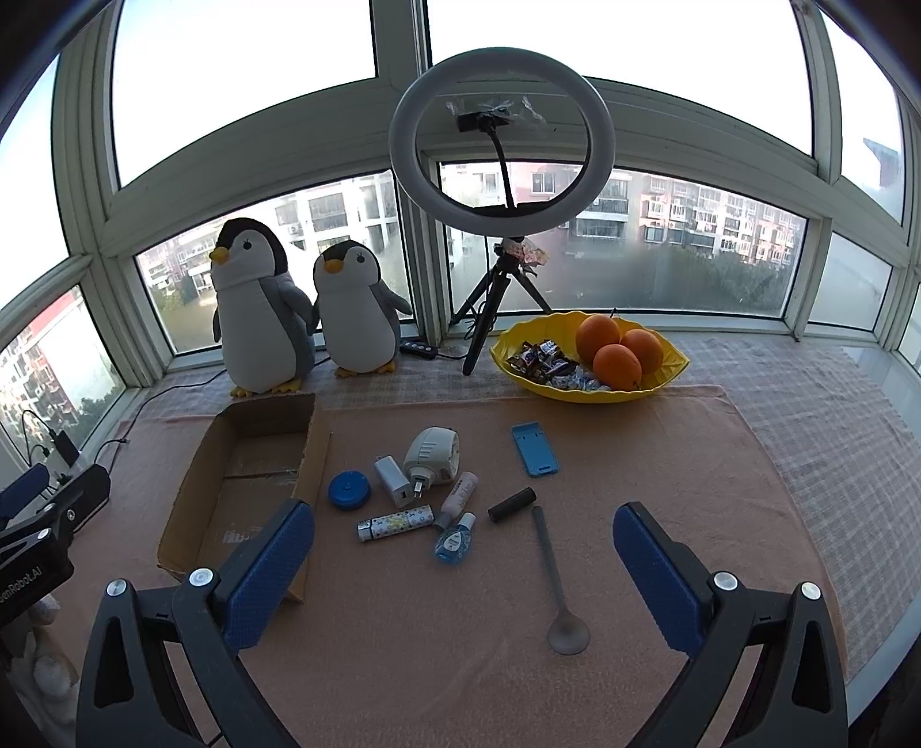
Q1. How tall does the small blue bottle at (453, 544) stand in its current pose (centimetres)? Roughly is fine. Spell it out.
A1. Two centimetres

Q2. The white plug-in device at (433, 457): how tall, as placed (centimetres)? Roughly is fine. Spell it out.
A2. Five centimetres

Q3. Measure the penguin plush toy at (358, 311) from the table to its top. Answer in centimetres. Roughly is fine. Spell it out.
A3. Twenty centimetres

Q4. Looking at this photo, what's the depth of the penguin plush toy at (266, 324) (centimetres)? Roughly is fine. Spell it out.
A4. Fifty centimetres

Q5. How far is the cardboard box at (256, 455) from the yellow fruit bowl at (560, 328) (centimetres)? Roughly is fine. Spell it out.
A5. Fifty-two centimetres

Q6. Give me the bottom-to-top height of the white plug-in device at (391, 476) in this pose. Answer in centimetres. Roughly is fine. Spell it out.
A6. Three centimetres

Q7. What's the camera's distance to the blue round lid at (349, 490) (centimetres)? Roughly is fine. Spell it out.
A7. Thirty-eight centimetres

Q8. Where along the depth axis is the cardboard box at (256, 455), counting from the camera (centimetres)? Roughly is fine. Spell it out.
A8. Forty-four centimetres

